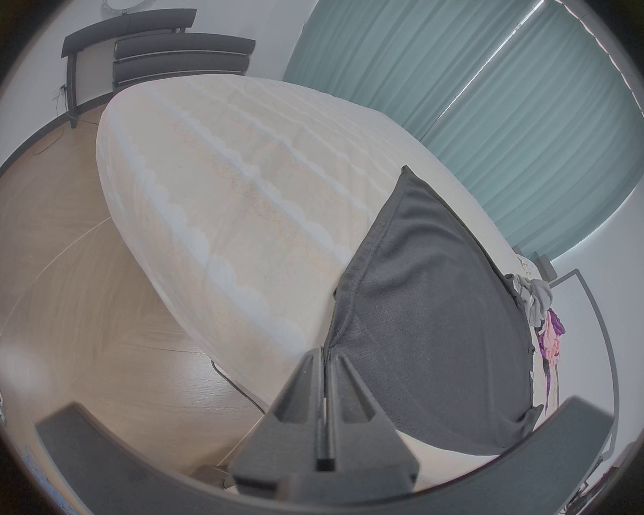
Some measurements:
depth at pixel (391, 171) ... 0.317 m.
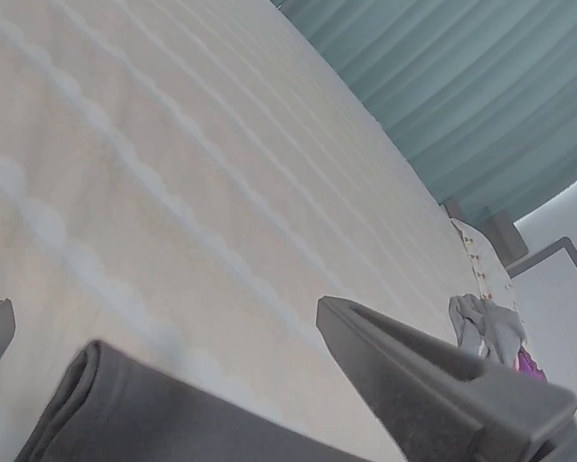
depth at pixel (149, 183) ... 0.197 m.
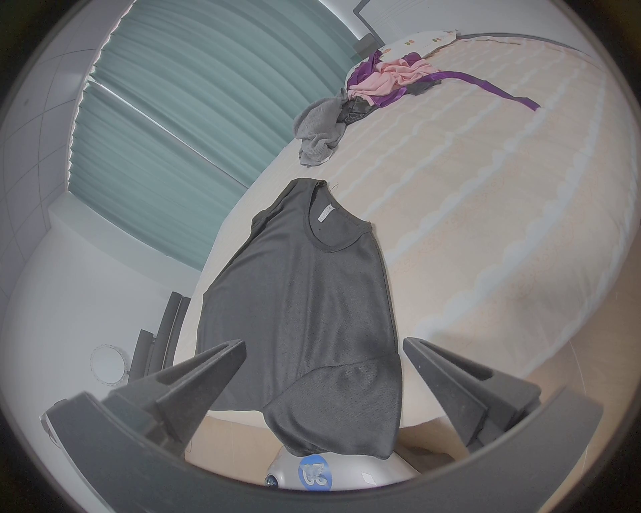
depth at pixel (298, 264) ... 0.262 m.
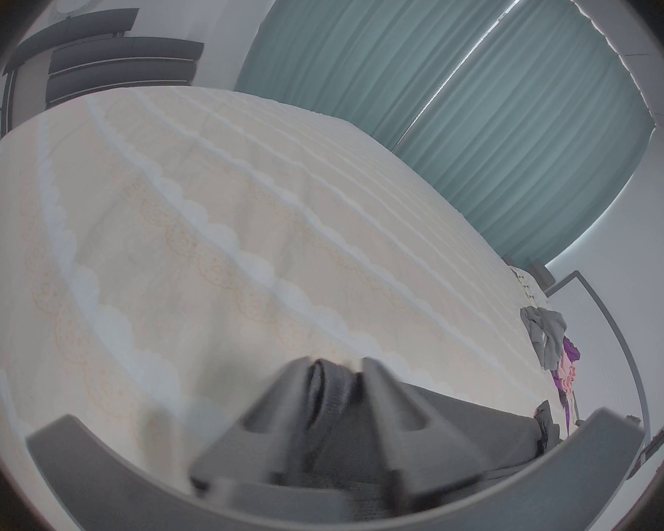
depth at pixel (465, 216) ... 1.307 m.
